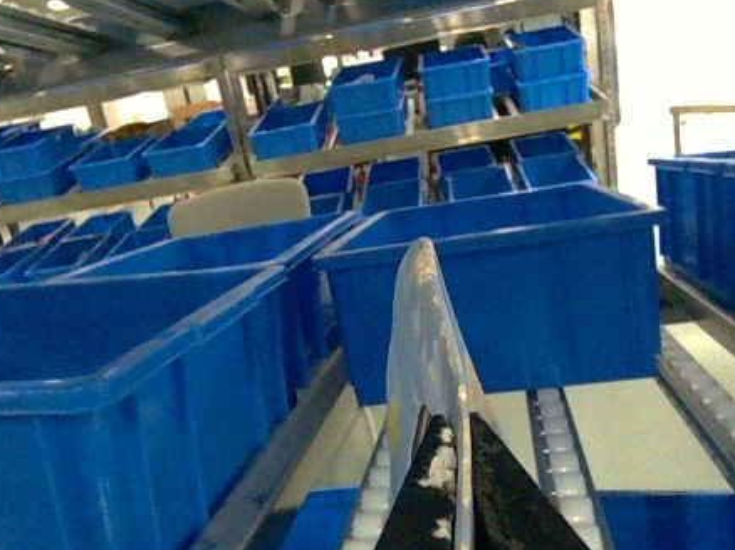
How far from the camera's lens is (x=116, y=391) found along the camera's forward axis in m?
0.37

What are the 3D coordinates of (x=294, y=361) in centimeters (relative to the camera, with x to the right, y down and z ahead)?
(-7.6, 9.2, 71.9)

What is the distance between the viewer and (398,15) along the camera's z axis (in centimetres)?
100.7

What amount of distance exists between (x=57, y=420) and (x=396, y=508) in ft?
1.10

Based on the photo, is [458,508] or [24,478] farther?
[24,478]

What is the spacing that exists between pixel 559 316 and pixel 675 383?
0.534ft

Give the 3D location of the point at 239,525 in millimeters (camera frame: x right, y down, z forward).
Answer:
(-93, 184, 493)

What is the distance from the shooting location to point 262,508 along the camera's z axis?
52.0cm

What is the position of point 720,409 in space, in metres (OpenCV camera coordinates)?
(0.324, 0.124, 0.602)

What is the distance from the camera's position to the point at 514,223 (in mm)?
974

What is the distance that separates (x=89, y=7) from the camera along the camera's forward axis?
86.7cm

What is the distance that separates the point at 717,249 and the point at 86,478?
0.72m

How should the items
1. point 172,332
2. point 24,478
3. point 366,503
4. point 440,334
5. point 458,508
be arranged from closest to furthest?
1. point 458,508
2. point 440,334
3. point 24,478
4. point 172,332
5. point 366,503

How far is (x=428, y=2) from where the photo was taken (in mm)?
980

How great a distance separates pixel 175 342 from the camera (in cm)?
43.0

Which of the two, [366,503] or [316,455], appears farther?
[316,455]

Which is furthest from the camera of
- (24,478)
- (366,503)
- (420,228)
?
(420,228)

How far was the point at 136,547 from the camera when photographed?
40.8 centimetres

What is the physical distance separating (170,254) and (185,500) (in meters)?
0.60

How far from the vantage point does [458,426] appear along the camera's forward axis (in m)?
0.09

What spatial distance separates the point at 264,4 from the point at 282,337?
1.797 feet

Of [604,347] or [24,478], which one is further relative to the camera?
[604,347]

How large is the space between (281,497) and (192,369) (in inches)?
5.90
